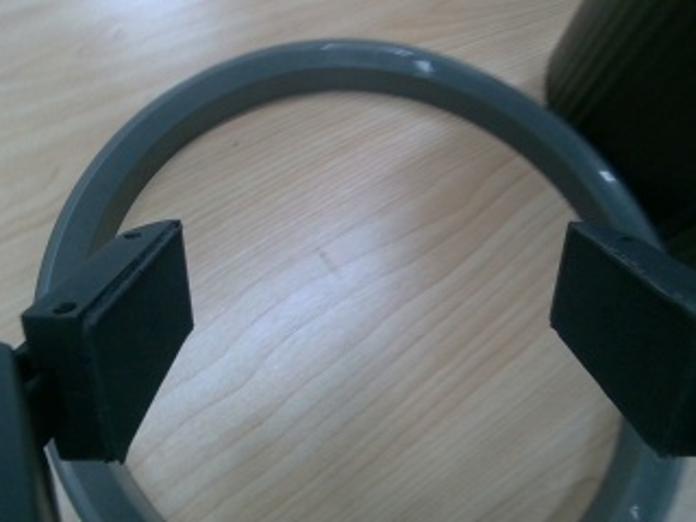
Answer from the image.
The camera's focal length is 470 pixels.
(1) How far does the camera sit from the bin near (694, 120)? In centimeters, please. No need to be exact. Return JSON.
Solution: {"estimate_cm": 18}
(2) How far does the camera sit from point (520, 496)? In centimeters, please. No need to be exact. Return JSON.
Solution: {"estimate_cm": 18}
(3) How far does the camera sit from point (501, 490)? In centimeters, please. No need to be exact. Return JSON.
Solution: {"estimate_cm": 18}
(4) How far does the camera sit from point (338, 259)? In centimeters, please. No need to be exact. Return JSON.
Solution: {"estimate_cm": 21}
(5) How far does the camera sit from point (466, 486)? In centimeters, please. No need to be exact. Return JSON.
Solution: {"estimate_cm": 18}
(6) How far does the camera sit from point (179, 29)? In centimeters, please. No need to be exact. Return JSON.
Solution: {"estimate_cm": 25}
